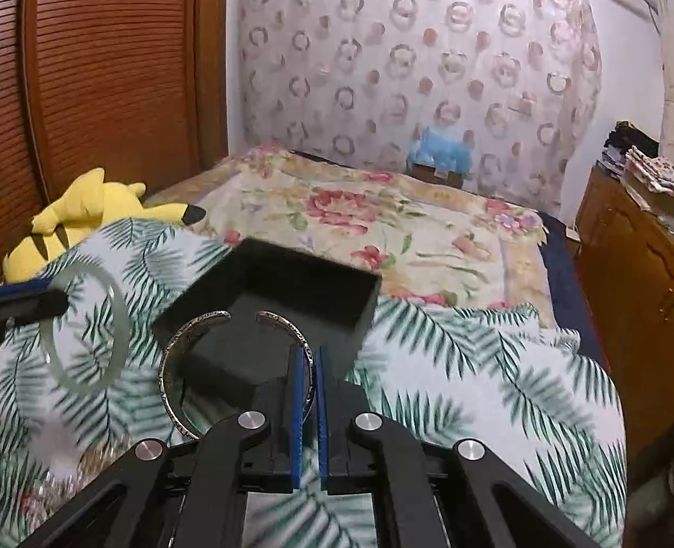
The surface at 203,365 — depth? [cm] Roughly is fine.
The depth is 19 centimeters.
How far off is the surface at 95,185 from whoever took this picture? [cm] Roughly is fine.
57 centimeters, roughly.
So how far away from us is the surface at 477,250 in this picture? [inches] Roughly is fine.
38 inches or so.
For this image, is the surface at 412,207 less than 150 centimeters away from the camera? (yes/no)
yes
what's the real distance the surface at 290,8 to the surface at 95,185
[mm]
Best guess: 1791 millimeters.
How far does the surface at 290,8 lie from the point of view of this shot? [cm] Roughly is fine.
Maybe 156 centimeters.
